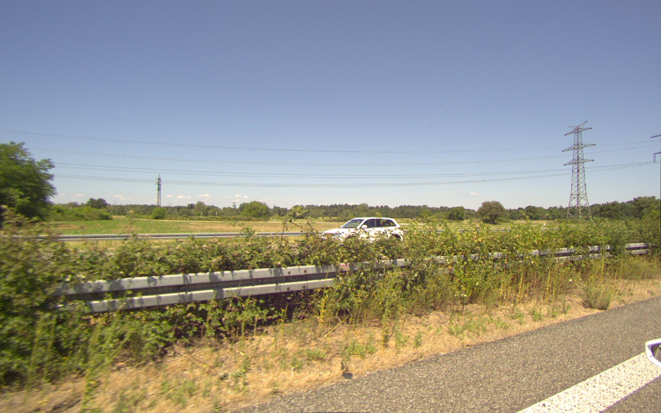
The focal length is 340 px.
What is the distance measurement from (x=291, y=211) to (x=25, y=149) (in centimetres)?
6992

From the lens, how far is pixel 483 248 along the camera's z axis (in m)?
6.14

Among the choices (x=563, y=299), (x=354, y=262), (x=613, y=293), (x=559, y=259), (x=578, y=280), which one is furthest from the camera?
(x=559, y=259)

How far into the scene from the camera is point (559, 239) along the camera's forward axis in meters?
7.20

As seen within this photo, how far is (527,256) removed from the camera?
6554 mm

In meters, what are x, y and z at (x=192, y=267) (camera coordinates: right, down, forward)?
(-1.54, 0.61, 3.73)

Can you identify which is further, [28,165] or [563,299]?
[28,165]

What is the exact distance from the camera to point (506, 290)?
5.82 metres

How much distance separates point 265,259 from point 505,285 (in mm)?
4086

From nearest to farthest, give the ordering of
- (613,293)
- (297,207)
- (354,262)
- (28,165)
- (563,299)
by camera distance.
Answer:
(297,207) → (354,262) → (563,299) → (613,293) → (28,165)

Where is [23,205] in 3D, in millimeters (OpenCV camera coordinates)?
(-49015, -490, 53719)

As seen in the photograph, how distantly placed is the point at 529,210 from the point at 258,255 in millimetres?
7477

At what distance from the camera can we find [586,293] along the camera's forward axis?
18.4 ft

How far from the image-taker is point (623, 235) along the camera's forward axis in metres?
8.72

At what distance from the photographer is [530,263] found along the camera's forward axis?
6.48 m

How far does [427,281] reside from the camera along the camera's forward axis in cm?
502

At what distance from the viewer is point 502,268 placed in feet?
20.2

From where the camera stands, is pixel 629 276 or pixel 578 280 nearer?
pixel 578 280

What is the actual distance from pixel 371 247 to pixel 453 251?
1831 millimetres

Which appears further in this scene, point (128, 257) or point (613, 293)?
point (613, 293)

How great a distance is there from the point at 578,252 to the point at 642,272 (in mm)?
1836

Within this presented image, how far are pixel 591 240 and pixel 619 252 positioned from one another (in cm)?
92

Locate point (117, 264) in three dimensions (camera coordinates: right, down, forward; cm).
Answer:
(-216, 53, 339)
